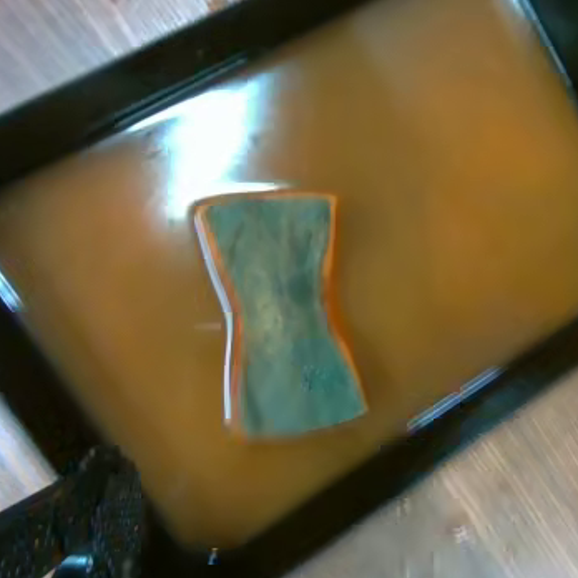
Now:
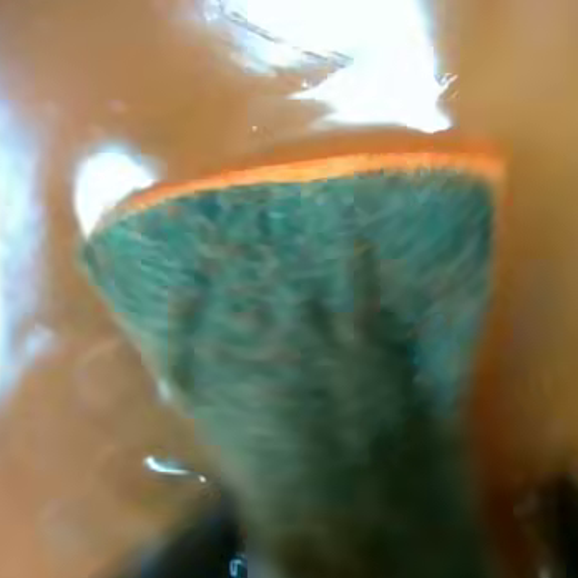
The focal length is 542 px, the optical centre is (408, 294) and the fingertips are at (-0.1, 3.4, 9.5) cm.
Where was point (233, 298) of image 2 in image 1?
[251, 229]
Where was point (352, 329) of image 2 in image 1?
[286, 242]
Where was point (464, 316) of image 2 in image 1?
[321, 241]
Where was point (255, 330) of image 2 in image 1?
[257, 240]
